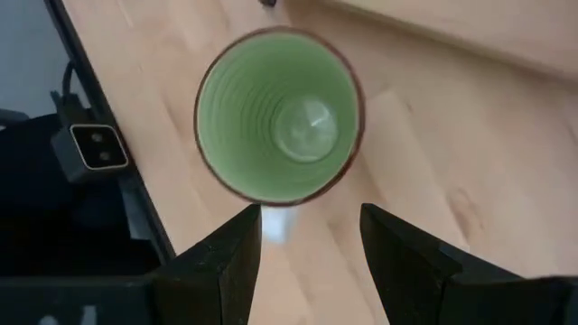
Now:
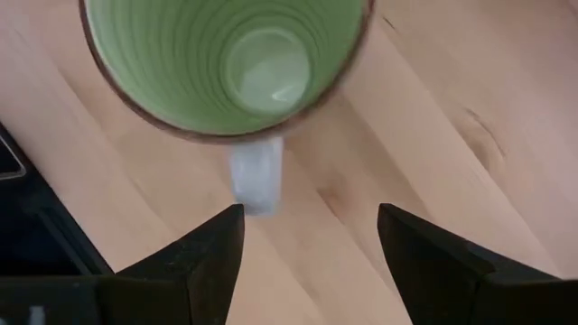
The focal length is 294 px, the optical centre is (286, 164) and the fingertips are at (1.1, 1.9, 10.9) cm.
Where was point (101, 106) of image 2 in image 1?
[185, 128]
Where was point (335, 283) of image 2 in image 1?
[327, 293]
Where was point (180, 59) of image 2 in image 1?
[246, 128]
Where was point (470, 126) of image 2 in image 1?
[459, 201]
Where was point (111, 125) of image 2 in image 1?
[188, 142]
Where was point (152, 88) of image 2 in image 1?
[220, 147]
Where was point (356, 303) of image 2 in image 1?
[339, 311]
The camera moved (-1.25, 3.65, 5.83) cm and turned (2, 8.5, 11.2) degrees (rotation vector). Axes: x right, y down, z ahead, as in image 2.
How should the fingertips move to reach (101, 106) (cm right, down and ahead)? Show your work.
In image 1: (185, 128)
Lens distortion: small
Corrected for the turn = (185, 128) rotated by (-2, -8.5, -11.2) degrees = (129, 162)
Parallax in y = 162 - 106 = 56 px
Pixels from centre = 162 - 164 = -2 px
Depth = (focal length × move down - pixels from centre × move ahead) / parallax = (294 × 3.65 - (-2) × 5.83) / 56 = (1073.1 - (-11.66)) / 56 = 1084.76 / 56 = 19.4 cm
Right of the camera ≈ -12.4 cm
Down from the camera ≈ -3.9 cm
From the fingertips = (right, down, depth) - fingertips = (-12.4, -3.9, 19.4) - (1.1, 1.9, 10.9) = (-13.5, -5.8, 8.5) cm
Would the fingertips close on that exact spot? no
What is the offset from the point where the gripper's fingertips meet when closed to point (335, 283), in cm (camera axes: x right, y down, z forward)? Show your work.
In image 1: (327, 293)
Lens distortion: small
Corrected for the turn = (327, 293) rotated by (-2, -8.5, -11.2) degrees = (309, 297)
Parallax in x = 309 - 335 = -26 px
Pixels from centre = 309 - 286 = 23 px
Depth = (focal length × move right - pixels from centre × move ahead) / parallax = (294 × (-1.25) - 23 × 5.83) / (-26) = (-367.5 - 134.09) / (-26) = -501.59 / (-26) = 19.3 cm
Right of the camera = (x - centre x) × depth / focal length = (335 - 286) × 19.3 / 294 = 3.2 cm
Down from the camera = (y - centre y) × depth / focal length = (283 - 164) × 19.3 / 294 = 7.8 cm
From the fingertips = (right, down, depth) - fingertips = (3.2, 7.8, 19.3) - (1.1, 1.9, 10.9) = (2.1, 5.9, 8.4) cm
Would the fingertips close on that exact spot? no
